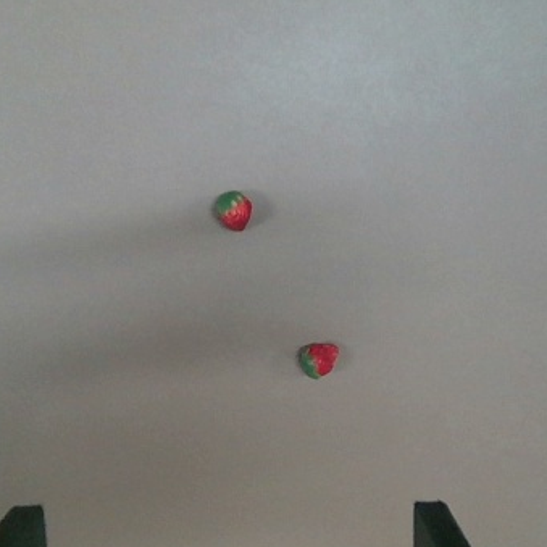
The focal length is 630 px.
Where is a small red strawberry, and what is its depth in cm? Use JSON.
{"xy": [231, 204], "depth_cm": 54.0}
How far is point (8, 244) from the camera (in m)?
0.574
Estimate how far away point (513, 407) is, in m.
0.615
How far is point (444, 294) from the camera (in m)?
0.586
